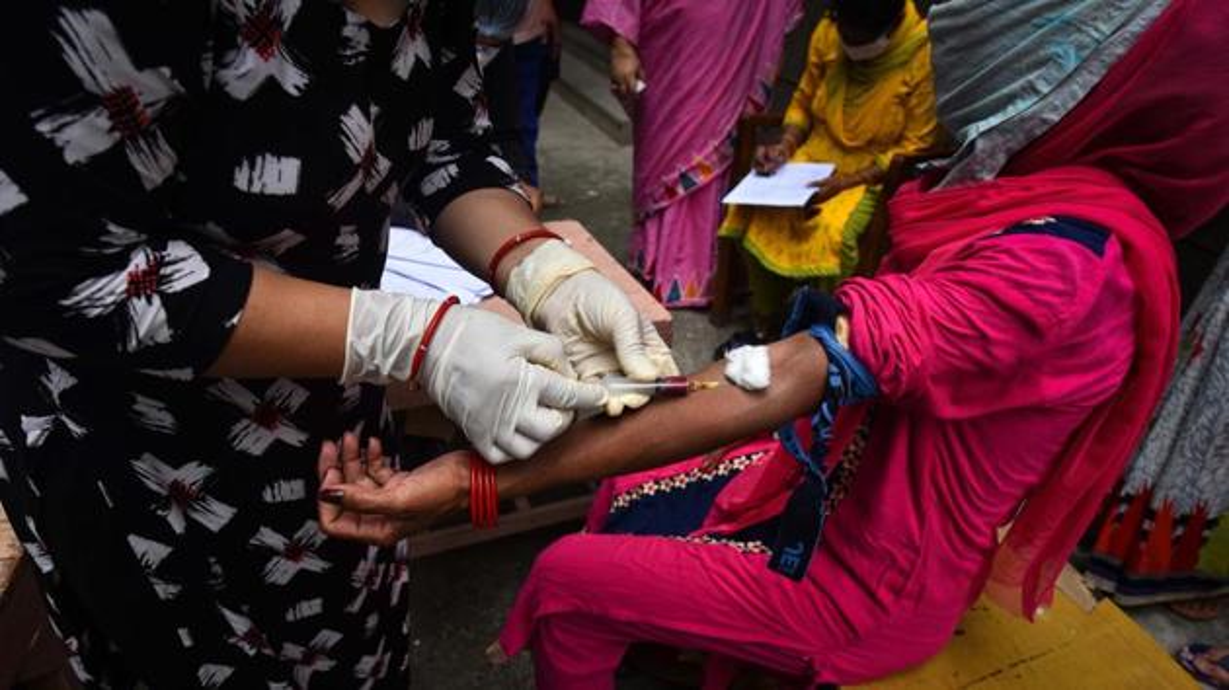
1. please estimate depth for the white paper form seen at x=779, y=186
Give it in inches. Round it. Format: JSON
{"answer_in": 75}
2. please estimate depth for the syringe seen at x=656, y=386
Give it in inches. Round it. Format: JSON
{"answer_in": 30}
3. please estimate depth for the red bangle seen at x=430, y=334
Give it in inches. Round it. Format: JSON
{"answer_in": 27}
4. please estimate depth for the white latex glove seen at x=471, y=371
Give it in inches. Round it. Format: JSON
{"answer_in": 27}
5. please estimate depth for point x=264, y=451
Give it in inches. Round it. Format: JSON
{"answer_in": 29}
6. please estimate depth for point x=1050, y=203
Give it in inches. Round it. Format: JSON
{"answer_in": 34}
